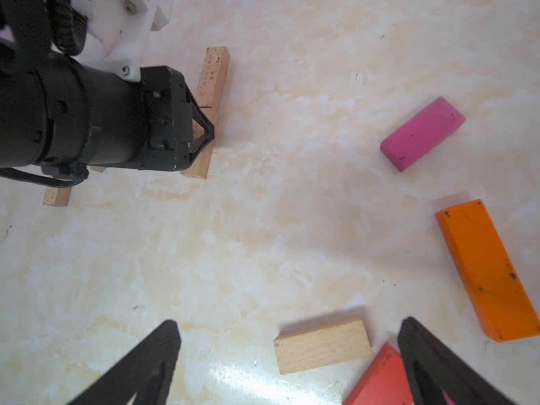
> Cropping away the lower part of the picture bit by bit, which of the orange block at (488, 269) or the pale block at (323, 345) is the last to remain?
the orange block
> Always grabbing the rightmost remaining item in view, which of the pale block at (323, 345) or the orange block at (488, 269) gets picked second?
the pale block
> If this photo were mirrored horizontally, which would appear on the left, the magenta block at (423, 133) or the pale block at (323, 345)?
the magenta block
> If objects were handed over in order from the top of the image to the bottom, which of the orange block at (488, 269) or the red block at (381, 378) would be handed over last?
the red block
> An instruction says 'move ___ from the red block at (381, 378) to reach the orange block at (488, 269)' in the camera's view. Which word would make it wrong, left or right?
left
